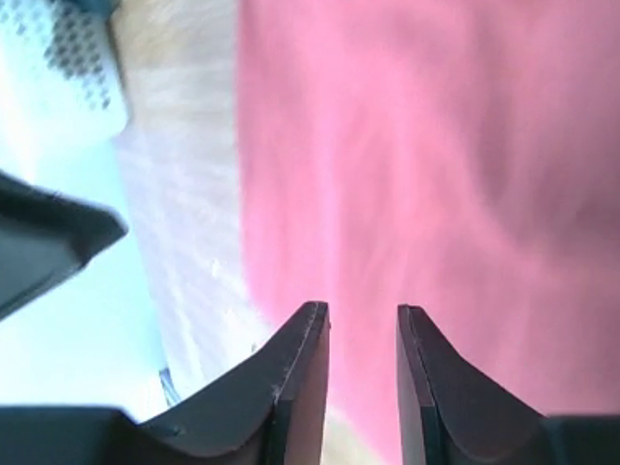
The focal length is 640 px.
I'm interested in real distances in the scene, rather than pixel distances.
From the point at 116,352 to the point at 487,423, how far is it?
0.90 meters

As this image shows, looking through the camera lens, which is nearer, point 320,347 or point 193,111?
point 320,347

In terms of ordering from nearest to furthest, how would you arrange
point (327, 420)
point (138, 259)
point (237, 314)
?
point (327, 420) → point (237, 314) → point (138, 259)

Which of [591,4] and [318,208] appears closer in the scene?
[591,4]

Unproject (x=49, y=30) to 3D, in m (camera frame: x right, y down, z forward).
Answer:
(-0.228, -0.178, 0.582)

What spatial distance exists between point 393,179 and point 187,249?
41.1 cm

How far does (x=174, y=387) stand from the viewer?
0.88m

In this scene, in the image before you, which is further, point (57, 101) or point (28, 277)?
point (57, 101)

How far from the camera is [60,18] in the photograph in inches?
23.00

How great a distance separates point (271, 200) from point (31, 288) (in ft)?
0.35

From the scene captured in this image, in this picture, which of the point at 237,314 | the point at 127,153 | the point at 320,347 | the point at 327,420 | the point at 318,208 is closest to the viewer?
the point at 320,347

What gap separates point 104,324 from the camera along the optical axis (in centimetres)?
90.2

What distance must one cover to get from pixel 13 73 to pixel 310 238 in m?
0.42

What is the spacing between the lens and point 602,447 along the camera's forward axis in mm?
32

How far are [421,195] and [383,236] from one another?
0.03 m

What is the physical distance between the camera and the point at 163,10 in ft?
1.54

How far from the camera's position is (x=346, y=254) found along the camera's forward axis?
243 mm

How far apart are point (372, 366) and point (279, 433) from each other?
177 millimetres

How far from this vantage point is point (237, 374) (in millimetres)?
96

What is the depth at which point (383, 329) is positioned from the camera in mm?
235

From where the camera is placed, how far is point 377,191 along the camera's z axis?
0.720 feet

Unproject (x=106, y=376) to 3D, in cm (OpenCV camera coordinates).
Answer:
(-28.5, 20.2, 92.1)

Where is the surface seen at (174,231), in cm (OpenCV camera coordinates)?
(-12.9, -0.1, 62.5)
